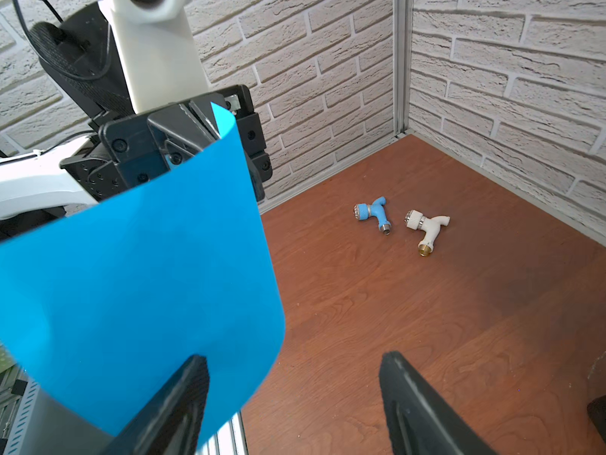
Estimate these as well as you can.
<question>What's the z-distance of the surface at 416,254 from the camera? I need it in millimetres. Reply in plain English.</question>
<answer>The surface at 416,254 sits about 551 mm away.</answer>
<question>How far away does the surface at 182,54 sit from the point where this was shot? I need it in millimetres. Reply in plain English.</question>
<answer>I'd estimate 162 mm.</answer>
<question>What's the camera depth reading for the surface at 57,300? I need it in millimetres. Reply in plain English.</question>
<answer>It's roughly 66 mm from the lens.</answer>
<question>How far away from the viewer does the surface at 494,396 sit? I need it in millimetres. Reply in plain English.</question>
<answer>Roughly 383 mm from the viewpoint.</answer>
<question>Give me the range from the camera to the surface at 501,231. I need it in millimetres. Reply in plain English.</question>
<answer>I'd say 532 mm.</answer>
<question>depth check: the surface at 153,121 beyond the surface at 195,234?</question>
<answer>Yes.</answer>
